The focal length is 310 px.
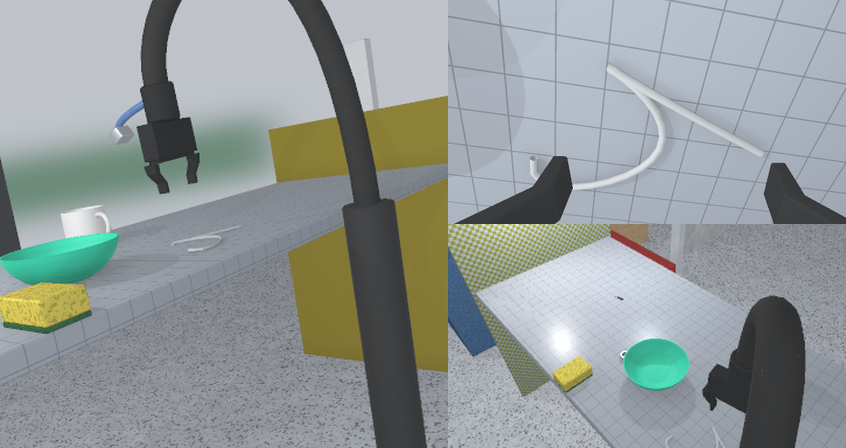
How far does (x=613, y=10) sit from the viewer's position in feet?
0.650

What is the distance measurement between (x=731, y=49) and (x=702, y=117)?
56 millimetres

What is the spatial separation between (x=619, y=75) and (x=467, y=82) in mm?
109

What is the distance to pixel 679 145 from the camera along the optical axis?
254mm

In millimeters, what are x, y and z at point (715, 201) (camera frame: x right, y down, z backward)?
(64, 84, -287)

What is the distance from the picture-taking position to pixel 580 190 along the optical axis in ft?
0.930

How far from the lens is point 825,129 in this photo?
0.241m

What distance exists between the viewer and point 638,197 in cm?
28.6

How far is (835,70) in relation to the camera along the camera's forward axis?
0.214 meters

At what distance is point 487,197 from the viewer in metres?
0.291

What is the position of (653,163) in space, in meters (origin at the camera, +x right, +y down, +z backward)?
(0.005, 0.042, -0.256)

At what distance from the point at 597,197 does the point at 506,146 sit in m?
0.090

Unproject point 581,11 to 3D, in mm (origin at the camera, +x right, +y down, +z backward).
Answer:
(-42, -63, -199)

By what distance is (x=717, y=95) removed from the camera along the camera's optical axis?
228 mm

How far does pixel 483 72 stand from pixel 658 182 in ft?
0.533

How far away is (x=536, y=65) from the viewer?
0.721 ft

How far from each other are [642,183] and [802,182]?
0.470ft
